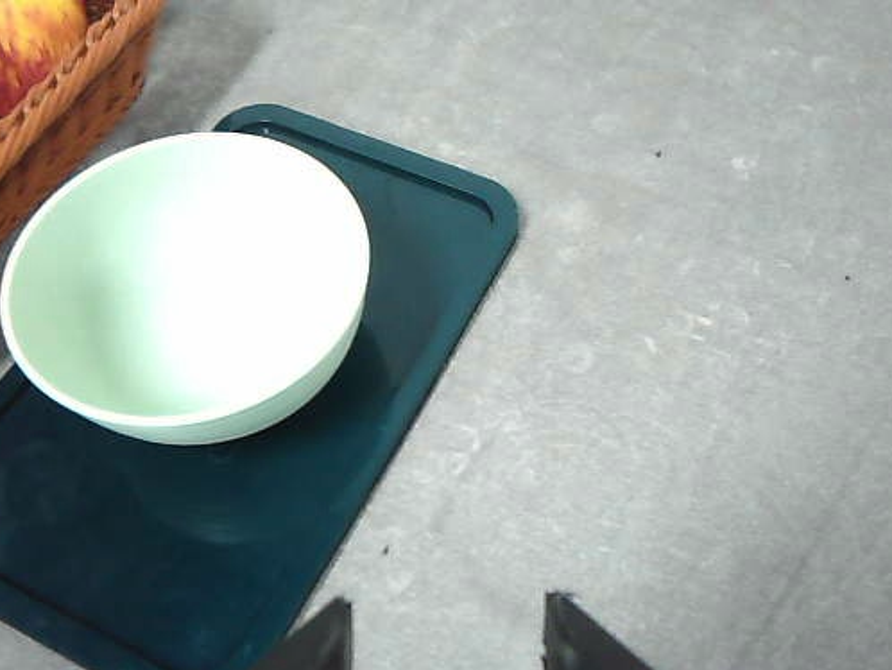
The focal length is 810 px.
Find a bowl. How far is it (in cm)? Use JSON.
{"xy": [185, 287], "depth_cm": 35.1}
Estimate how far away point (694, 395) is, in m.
0.34
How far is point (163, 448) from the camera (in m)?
0.33
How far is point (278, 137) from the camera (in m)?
0.41
